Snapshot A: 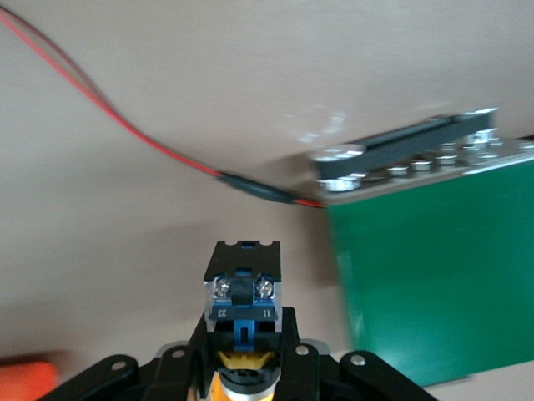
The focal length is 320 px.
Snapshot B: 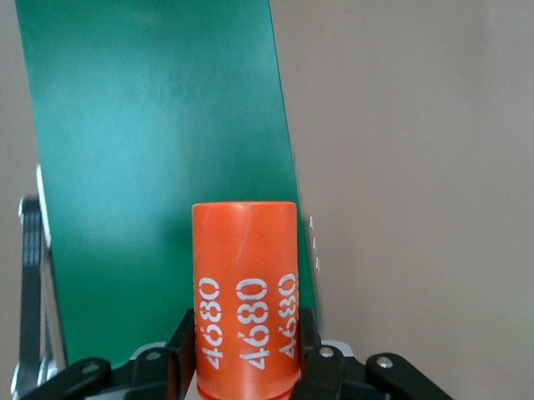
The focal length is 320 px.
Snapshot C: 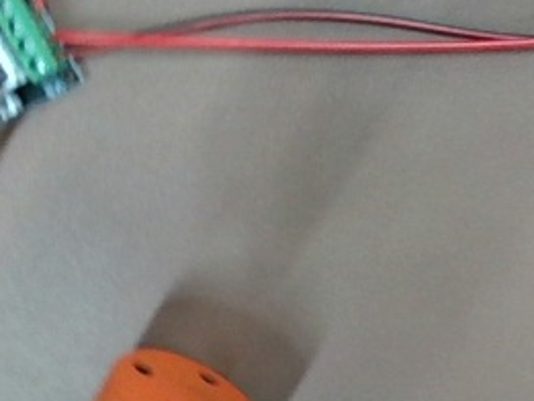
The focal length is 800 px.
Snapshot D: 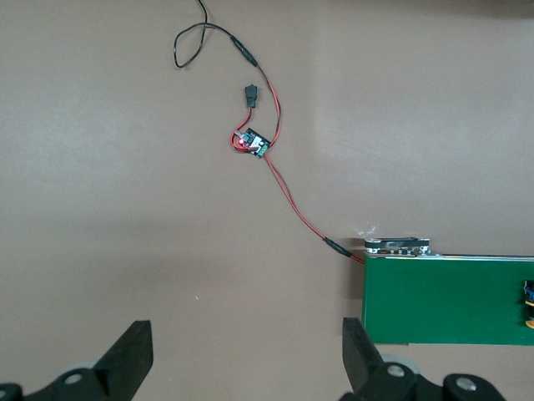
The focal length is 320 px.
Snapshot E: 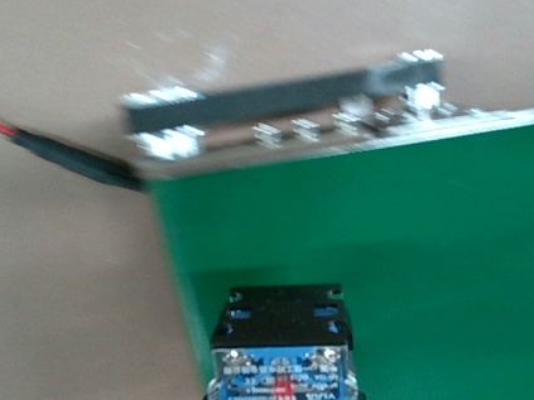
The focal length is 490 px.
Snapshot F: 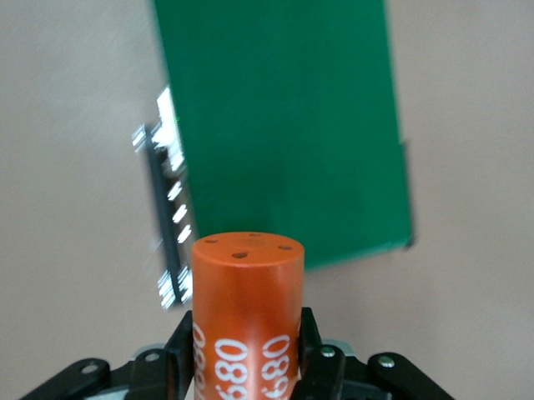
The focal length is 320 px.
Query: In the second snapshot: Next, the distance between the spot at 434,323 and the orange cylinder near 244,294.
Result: Straight-line distance, the spot at 434,323 to the orange cylinder near 244,294: 26.0 cm.
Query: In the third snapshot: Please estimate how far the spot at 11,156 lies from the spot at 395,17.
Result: The actual distance between the spot at 11,156 and the spot at 395,17 is close to 10.8 cm.
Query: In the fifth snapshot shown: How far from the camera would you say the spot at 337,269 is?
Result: The image puts the spot at 337,269 at a depth of 18.2 cm.
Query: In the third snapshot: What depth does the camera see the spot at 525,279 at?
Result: In camera coordinates, the spot at 525,279 has a depth of 21.7 cm.
